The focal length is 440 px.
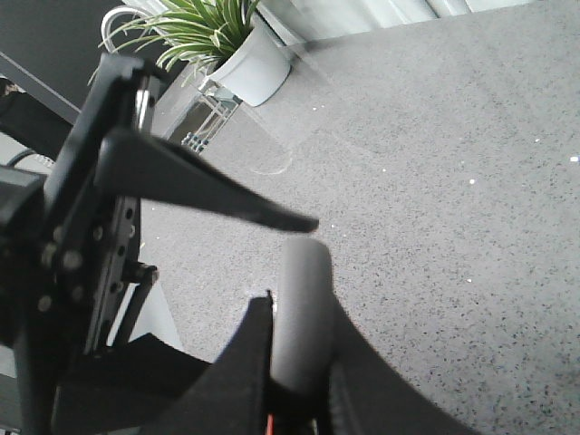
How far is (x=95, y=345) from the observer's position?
17.8 centimetres

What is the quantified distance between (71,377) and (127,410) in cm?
2.4

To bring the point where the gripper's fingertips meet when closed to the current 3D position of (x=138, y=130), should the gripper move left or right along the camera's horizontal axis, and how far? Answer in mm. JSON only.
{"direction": "left", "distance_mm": 59}

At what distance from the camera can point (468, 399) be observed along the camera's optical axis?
0.318m

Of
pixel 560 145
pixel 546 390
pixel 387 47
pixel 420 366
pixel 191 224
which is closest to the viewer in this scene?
pixel 546 390

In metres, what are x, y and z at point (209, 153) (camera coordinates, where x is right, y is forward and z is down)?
(-0.210, 1.113, -0.136)

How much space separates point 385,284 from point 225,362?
14.60 inches

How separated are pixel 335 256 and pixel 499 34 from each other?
0.353 meters

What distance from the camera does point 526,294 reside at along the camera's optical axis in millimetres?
335

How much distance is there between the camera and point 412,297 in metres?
0.404

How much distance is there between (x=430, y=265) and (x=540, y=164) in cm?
13.3

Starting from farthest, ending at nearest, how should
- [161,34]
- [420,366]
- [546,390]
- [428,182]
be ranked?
[161,34] > [428,182] > [420,366] > [546,390]

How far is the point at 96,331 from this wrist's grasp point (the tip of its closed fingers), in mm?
100

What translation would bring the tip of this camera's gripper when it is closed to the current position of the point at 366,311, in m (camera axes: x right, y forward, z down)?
(0.070, 0.313, 0.068)

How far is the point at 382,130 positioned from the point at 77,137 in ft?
1.643

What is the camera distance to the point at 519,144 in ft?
1.419

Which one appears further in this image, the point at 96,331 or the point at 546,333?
the point at 546,333

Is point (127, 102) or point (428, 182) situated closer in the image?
point (127, 102)

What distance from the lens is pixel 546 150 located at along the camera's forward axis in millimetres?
407

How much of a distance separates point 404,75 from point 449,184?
0.272m

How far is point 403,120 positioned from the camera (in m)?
0.595

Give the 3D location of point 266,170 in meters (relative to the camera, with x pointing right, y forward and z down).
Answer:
(-0.048, 0.801, -0.067)

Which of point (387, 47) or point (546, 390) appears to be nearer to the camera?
point (546, 390)

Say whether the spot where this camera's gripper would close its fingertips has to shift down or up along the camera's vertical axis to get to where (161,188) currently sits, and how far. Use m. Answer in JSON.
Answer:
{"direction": "up", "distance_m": 0.040}

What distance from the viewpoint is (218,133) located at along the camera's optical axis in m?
1.165

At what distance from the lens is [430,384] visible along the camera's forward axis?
1.125ft

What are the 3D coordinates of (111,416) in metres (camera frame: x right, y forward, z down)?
(-0.069, 0.169, 0.079)
